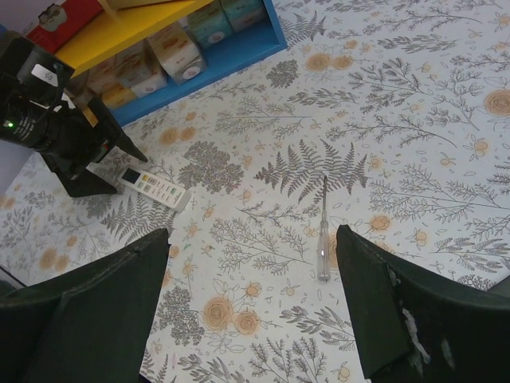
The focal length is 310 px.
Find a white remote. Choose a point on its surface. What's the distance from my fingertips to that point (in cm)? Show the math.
Where the fingertips would meet: at (252, 235), depth ≈ 14.9 cm
White remote: at (170, 195), depth ≈ 47.7 cm
Forward = object depth − fingertip depth = 47.7 − 14.9 = 32.8 cm
Right of the fingertips ≈ -12.7 cm
Down from the fingertips ≈ -1.9 cm
Total distance = √(forward² + right² + down²) = √(32.8² + (-12.7)² + (-1.9)²) = 35.2 cm
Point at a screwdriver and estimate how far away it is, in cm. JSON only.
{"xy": [323, 251], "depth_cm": 37.1}
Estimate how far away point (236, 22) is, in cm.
58.2
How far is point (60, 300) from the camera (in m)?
0.068
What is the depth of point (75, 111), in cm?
45.2
